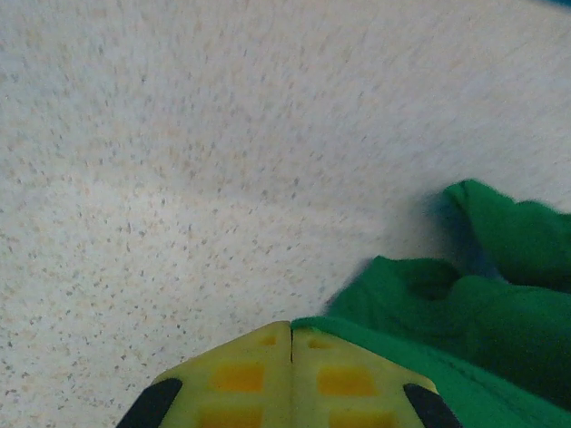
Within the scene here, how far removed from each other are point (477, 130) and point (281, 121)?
19.3 cm

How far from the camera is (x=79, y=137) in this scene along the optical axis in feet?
0.793

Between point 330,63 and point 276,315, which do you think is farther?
point 330,63

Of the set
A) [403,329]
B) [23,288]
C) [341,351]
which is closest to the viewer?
[341,351]

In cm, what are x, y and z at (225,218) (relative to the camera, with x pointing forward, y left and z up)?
(25.4, 4.3, -0.4)

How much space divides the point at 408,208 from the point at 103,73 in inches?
10.14

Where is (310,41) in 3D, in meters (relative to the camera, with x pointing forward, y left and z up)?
(0.308, -0.022, 0.152)

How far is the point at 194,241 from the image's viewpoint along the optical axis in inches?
9.67

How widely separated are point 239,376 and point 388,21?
0.361m

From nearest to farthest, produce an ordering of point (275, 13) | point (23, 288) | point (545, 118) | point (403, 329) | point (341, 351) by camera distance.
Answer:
1. point (341, 351)
2. point (23, 288)
3. point (403, 329)
4. point (275, 13)
5. point (545, 118)

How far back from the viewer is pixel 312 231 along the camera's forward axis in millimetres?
269

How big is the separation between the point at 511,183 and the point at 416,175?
0.339 feet

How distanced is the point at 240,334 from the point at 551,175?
334 mm

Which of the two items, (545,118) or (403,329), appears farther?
(545,118)

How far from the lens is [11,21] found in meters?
0.248

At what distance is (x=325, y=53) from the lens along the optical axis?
12.17 inches

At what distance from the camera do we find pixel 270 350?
75 millimetres

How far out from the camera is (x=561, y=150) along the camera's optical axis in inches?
14.03

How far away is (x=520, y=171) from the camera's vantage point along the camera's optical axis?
1.101 feet

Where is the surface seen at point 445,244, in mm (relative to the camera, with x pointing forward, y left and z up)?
(296, -135, -26)

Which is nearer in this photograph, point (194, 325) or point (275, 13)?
point (194, 325)

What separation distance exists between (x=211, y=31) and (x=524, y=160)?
0.313 metres

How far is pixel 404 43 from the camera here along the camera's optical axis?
335 millimetres
